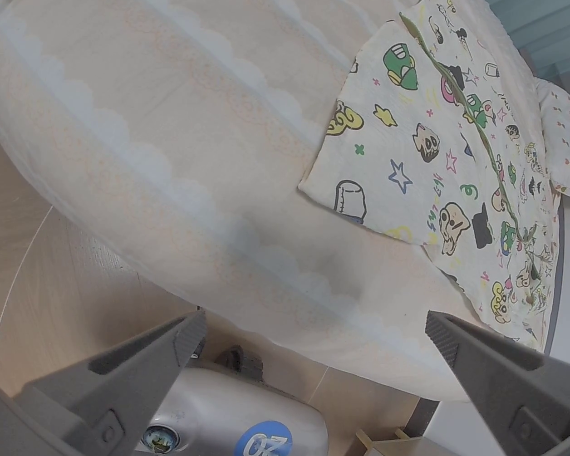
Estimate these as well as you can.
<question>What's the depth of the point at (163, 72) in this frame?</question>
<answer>It's 4.2 in away.</answer>
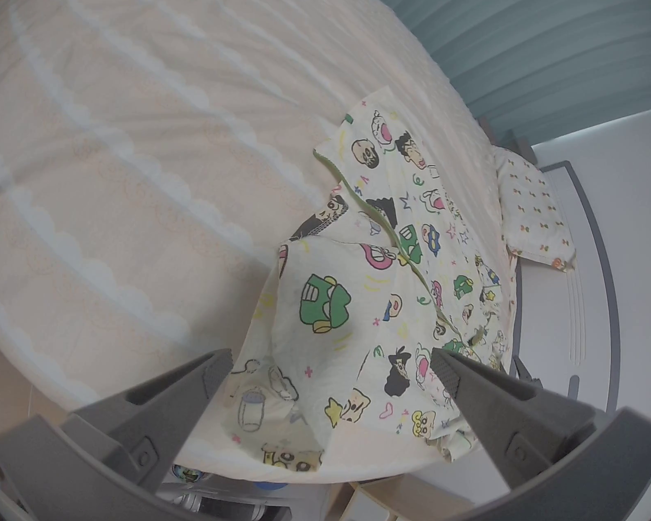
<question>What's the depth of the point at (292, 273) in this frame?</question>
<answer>It's 6.1 in away.</answer>
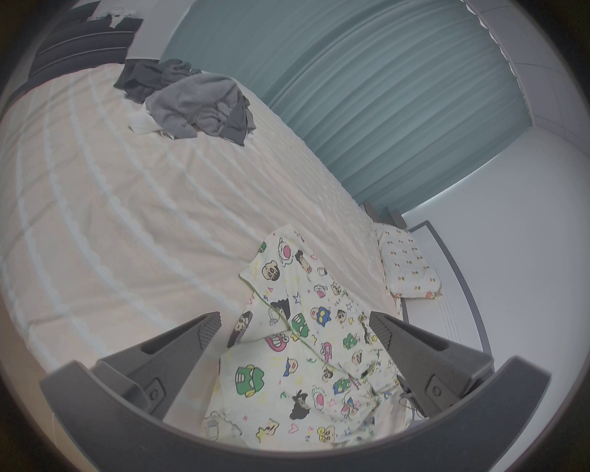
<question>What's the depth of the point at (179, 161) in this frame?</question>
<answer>It's 10.9 in away.</answer>
